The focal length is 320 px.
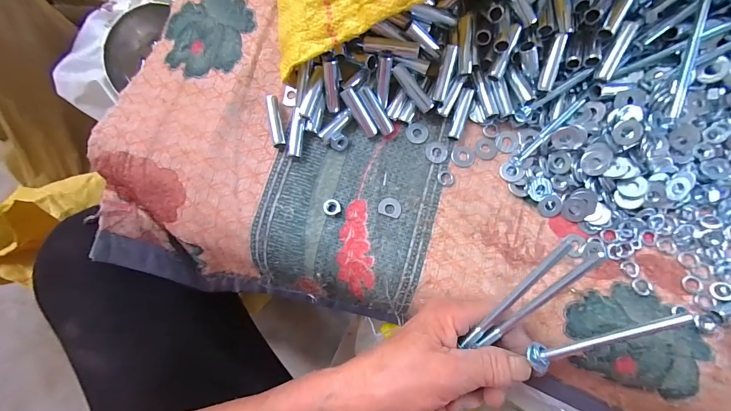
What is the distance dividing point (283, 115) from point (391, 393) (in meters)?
0.22

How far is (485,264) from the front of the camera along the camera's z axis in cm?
25.2

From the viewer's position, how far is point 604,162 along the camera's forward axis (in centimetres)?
24.9

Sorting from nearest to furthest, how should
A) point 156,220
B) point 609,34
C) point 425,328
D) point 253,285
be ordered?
point 425,328, point 609,34, point 156,220, point 253,285

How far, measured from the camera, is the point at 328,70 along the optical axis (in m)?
0.25

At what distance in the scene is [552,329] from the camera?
0.798ft

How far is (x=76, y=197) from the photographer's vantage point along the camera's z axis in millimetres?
393

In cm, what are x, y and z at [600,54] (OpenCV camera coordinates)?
(17.9, -11.5, 24.7)

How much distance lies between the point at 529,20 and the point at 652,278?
0.722ft

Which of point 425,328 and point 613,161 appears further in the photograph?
point 613,161

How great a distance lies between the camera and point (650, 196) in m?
0.25

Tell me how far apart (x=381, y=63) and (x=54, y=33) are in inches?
25.13

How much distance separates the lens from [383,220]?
26.3cm

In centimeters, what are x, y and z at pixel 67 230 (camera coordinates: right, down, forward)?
(-23.8, 2.0, 25.9)

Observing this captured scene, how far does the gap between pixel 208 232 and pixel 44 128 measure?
57.1 centimetres

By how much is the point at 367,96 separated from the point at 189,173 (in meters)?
0.16

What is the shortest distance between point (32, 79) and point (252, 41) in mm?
517

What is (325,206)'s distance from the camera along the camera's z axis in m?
0.26

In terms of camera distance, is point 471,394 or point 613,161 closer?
point 471,394

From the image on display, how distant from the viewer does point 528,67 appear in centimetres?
25.3

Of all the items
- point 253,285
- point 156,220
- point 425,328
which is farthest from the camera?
point 253,285

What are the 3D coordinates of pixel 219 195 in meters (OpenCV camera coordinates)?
(-0.118, -0.008, 0.262)
